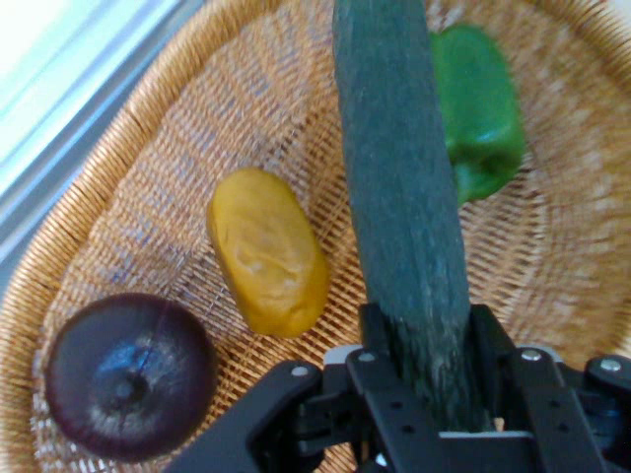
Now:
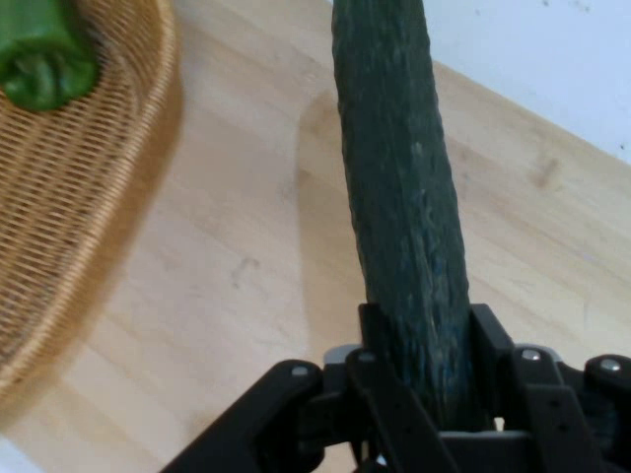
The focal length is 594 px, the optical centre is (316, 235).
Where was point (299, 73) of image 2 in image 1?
out of view
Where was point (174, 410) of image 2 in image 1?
out of view
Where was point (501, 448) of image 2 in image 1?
on the gripper
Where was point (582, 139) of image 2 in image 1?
out of view
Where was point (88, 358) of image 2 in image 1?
out of view
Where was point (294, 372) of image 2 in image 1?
on the gripper
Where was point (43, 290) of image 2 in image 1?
hidden
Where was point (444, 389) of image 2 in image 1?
moved
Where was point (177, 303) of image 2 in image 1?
out of view
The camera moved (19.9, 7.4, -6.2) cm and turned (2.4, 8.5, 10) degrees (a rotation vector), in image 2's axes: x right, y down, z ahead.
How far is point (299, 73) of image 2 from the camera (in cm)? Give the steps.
Same point in image 1: out of view, so can't triangulate
Depth ≈ 42.6 cm
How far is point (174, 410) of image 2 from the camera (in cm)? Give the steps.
Same point in image 1: out of view, so can't triangulate
Depth ≈ 35.7 cm
